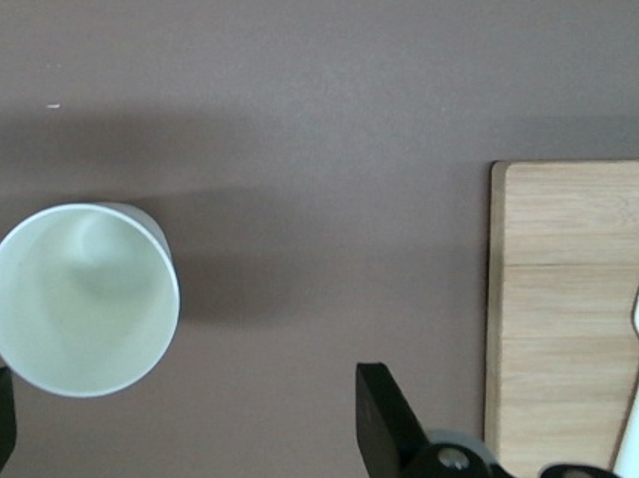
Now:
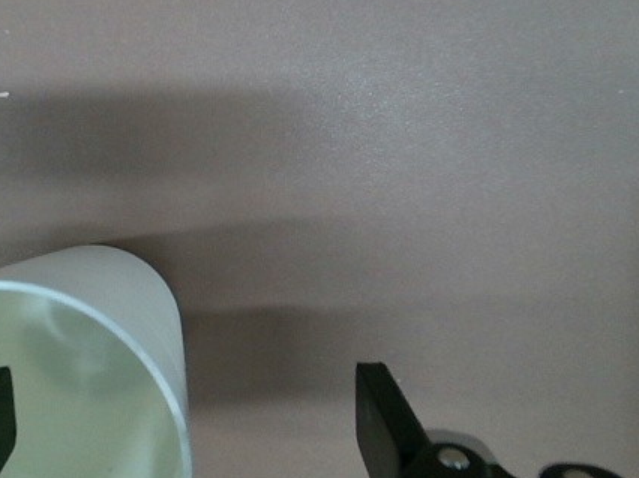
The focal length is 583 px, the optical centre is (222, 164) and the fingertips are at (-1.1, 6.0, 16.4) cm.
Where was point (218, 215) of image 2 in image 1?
[193, 184]
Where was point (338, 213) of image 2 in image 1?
[269, 183]
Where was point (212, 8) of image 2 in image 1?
[190, 53]
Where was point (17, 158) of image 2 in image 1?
[63, 147]
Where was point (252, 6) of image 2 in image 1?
[215, 53]
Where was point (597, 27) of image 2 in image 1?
[429, 69]
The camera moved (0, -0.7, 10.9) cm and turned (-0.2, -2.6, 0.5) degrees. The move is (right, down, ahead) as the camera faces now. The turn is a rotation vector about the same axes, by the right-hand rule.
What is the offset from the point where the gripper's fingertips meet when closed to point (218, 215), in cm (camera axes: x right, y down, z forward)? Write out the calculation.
Match in image 1: (193, 184)
Lens distortion: small
Without the rotation = (193, 184) rotated by (0.2, 2.6, -0.5) degrees = (220, 182)
Disparity in y = 182 - 215 = -33 px
Pixels from centre = 182 - 164 = 18 px
Depth = (focal length * move down - pixels from centre * move ahead) / disparity = (583 * (-0.7) - 18 * 10.9) / (-33) = (-408.1 - 196.2) / (-33) = -604.3 / (-33) = 18.3 cm
Right of the camera = (x - centre x) * depth / focal length = (218 - 222) * 18.3 / 583 = -0.1 cm
Down from the camera = (y - centre y) * depth / focal length = (215 - 164) * 18.3 / 583 = 1.6 cm
From the fingertips = (right, down, depth) - fingertips = (-0.1, 1.6, 18.3) - (-1.1, 6.0, 16.4) = (1.0, -4.4, 1.9) cm
Would closing now pinch that exact spot? no
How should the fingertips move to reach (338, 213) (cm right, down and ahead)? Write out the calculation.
Match in image 1: (269, 183)
Lens distortion: small
Without the rotation = (269, 183) rotated by (0.2, 2.6, -0.5) degrees = (296, 181)
Disparity in x = 296 - 338 = -42 px
Pixels from centre = 296 - 222 = 74 px
Depth = (focal length * move right - pixels from centre * move ahead) / disparity = (583 * 0 - 74 * 10.9) / (-42) = (0 - 806.6) / (-42) = -806.6 / (-42) = 19.2 cm
Right of the camera = (x - centre x) * depth / focal length = (338 - 222) * 19.2 / 583 = 3.8 cm
Down from the camera = (y - centre y) * depth / focal length = (213 - 164) * 19.2 / 583 = 1.6 cm
From the fingertips = (right, down, depth) - fingertips = (3.8, 1.6, 19.2) - (-1.1, 6.0, 16.4) = (4.9, -4.4, 2.8) cm
Would closing now pinch that exact spot? no
